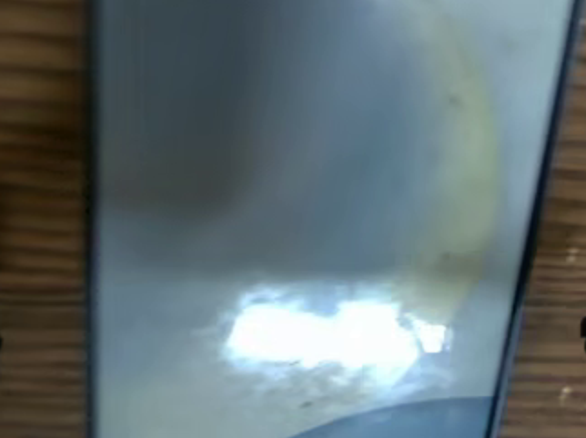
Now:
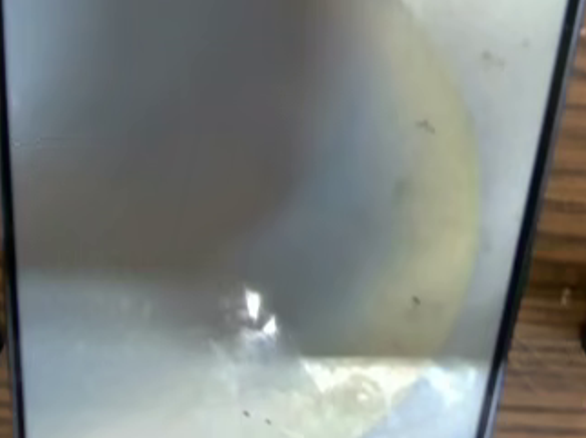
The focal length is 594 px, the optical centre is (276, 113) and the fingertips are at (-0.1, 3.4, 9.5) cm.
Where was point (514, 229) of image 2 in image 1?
[528, 191]
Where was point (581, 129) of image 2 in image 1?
[584, 107]
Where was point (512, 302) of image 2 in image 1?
[529, 251]
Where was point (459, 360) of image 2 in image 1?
[485, 300]
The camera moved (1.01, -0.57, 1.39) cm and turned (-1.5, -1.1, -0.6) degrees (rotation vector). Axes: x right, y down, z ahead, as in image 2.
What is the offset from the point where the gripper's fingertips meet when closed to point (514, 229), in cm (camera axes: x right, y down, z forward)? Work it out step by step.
Same point in image 1: (528, 191)
Lens distortion: small
Without the rotation = (528, 191) rotated by (1.5, 1.1, 0.6) degrees = (540, 179)
Disparity in y = 179 - 229 = -50 px
Pixels from centre = 179 - 113 = 66 px
Depth = (focal length * move down - pixels from centre * move ahead) / disparity = (594 * (-0.57) - 66 * 1.39) / (-50) = (-338.58 - 91.74) / (-50) = -430.32 / (-50) = 8.6 cm
Right of the camera = (x - centre x) * depth / focal length = (514 - 276) * 8.6 / 594 = 3.4 cm
Down from the camera = (y - centre y) * depth / focal length = (229 - 113) * 8.6 / 594 = 1.7 cm
From the fingertips = (right, down, depth) - fingertips = (3.4, 1.7, 8.6) - (-0.1, 3.4, 9.5) = (3.5, -1.7, -0.9) cm
Would closing now pinch that exact spot? no
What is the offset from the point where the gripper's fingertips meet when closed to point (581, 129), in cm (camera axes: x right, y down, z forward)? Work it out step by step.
Same point in image 1: (584, 107)
Lens distortion: small
Without the rotation = (584, 107) rotated by (1.5, 1.1, 0.6) degrees = (599, 95)
Disparity in y = 95 - 129 = -34 px
Pixels from centre = 95 - 113 = -18 px
Depth = (focal length * move down - pixels from centre * move ahead) / disparity = (594 * (-0.57) - (-18) * 1.39) / (-34) = (-338.58 - (-25.02)) / (-34) = -313.56 / (-34) = 9.2 cm
Right of the camera = (x - centre x) * depth / focal length = (581 - 276) * 9.2 / 594 = 4.7 cm
Down from the camera = (y - centre y) * depth / focal length = (129 - 113) * 9.2 / 594 = 0.2 cm
From the fingertips = (right, down, depth) - fingertips = (4.7, 0.2, 9.2) - (-0.1, 3.4, 9.5) = (4.8, -3.2, -0.3) cm
Would closing now pinch that exact spot? no
